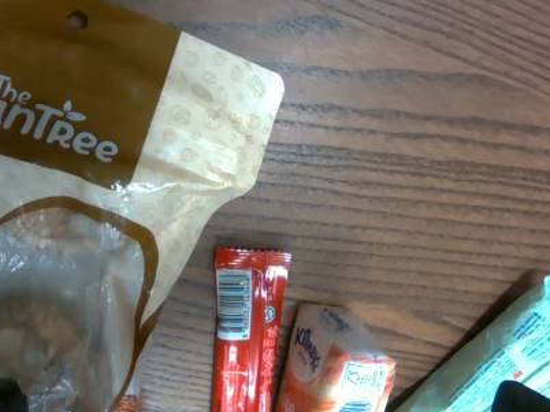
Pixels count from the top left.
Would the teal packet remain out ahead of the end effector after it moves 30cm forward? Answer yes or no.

No

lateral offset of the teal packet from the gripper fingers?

14.4cm to the right

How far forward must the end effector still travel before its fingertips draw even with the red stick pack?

Approx. 10.1cm

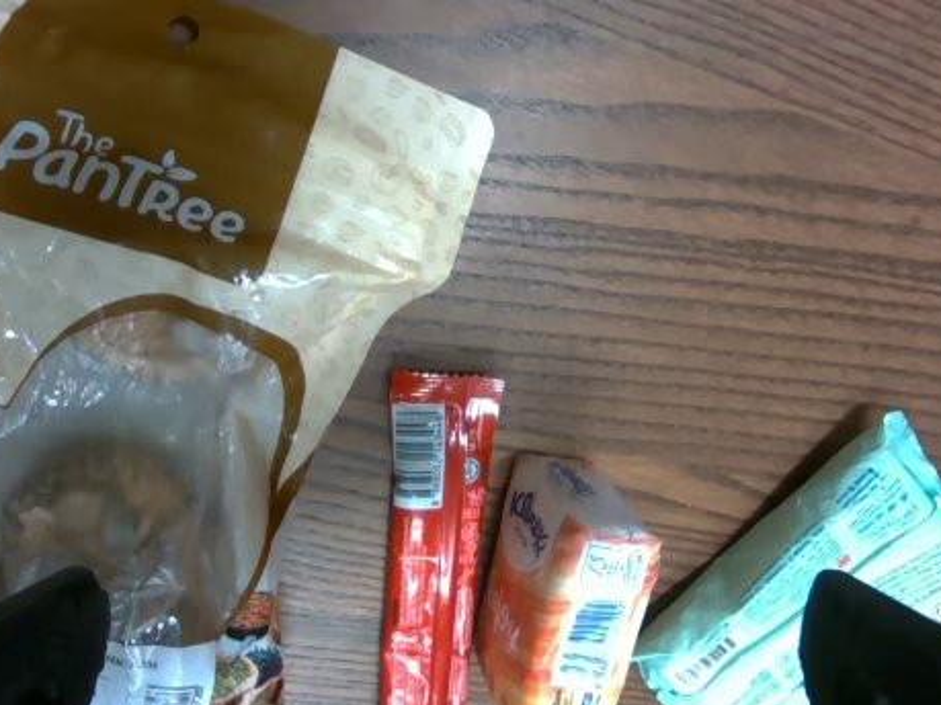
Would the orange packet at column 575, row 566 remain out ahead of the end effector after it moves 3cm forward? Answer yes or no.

Yes

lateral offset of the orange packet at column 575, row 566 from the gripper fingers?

3.4cm to the right

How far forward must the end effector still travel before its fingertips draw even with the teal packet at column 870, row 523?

Approx. 10.8cm

